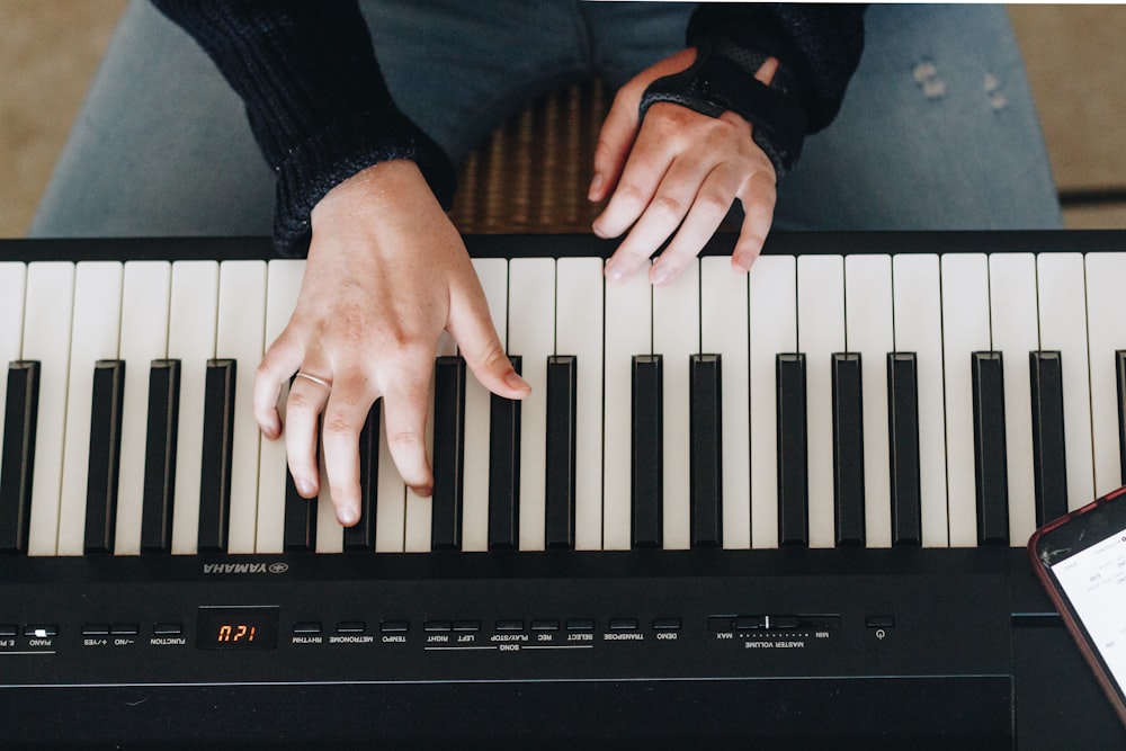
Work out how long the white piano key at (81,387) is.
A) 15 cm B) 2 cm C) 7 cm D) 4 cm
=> A
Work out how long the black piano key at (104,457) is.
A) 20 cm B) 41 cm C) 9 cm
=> C
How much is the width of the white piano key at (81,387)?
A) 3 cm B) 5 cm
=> A
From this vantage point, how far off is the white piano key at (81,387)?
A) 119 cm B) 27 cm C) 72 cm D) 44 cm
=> C
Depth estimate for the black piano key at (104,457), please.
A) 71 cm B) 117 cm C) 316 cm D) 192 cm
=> A
